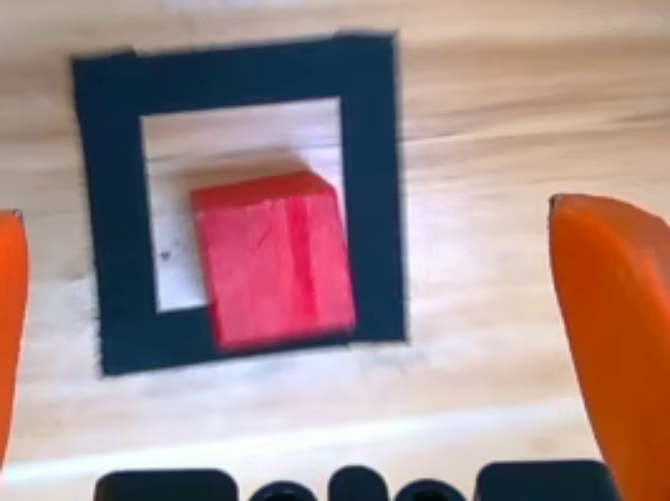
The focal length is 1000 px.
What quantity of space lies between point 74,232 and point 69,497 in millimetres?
88

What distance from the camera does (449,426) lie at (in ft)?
1.136

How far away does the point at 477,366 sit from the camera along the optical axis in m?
0.344

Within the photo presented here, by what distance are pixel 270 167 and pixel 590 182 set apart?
4.23 inches

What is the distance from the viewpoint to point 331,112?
1.032 feet

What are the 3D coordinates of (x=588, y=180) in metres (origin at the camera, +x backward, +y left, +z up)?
(-0.338, -0.083, 0.024)

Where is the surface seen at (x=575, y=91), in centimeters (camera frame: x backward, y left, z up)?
(-33.0, -7.8, 5.2)

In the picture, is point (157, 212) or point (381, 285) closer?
point (157, 212)

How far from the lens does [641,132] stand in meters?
0.338

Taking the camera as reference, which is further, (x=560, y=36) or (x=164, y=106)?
(x=560, y=36)

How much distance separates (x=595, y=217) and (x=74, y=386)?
0.219 meters

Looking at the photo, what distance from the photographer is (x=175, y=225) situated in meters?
0.312

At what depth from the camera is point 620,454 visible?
0.420 feet

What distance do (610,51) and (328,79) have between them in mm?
94

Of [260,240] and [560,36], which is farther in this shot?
[560,36]

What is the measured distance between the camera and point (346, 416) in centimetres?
33.8

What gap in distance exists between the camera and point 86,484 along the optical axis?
0.323m
